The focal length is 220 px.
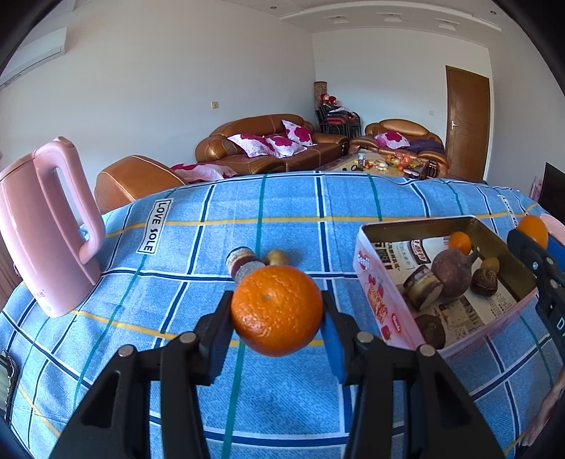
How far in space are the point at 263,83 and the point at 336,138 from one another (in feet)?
4.589

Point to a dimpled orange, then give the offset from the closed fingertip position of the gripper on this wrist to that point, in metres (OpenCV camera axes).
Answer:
(277,311), offset (0.001, -0.005, -0.041)

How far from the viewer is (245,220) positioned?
0.273 meters

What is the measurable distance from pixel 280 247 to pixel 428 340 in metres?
0.184

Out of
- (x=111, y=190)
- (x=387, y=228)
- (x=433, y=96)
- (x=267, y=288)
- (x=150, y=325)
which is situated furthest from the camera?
(x=433, y=96)

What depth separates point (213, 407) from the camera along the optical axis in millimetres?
115

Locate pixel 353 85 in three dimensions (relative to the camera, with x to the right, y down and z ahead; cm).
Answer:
(145.7, -294.4, 312.4)

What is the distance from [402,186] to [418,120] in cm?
397.2

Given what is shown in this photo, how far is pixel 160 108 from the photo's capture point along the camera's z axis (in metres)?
1.683

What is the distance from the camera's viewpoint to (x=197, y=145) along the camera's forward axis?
7.206 feet

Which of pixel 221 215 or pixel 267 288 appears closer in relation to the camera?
pixel 267 288

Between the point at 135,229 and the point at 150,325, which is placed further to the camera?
the point at 135,229

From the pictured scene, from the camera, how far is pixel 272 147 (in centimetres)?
217.3

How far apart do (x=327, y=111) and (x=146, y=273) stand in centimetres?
397.1

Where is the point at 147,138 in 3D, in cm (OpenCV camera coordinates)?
(-129.5, -103.2, 170.9)

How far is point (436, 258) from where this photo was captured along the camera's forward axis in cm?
17.1

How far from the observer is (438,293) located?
0.150m

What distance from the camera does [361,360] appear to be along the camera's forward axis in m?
0.067
